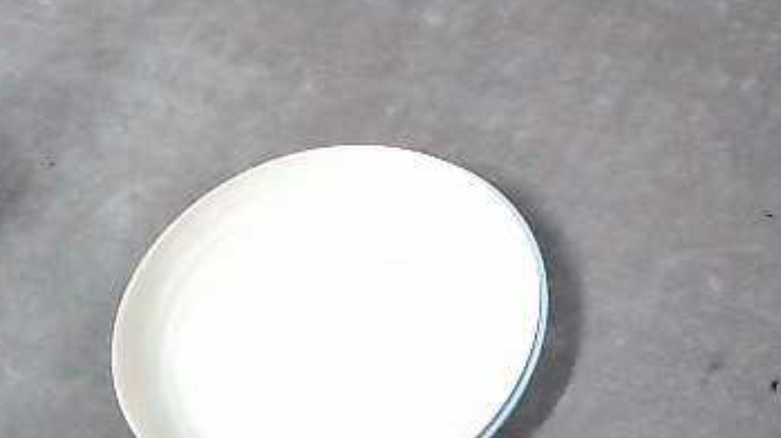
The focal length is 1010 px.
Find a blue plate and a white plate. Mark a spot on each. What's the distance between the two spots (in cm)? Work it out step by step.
Blue plate: at (515, 398), depth: about 43.5 cm
White plate: at (332, 325), depth: about 49.0 cm
Difference across the image: about 8.7 cm
Depth difference = 49.0 - 43.5 = 5.5 cm
Distance = sqrt(difference across the image^2 + depth difference^2) = sqrt(8.7^2 + 5.5^2) = 10.3 cm
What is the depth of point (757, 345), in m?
0.43
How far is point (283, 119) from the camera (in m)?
0.58
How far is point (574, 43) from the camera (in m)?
0.55
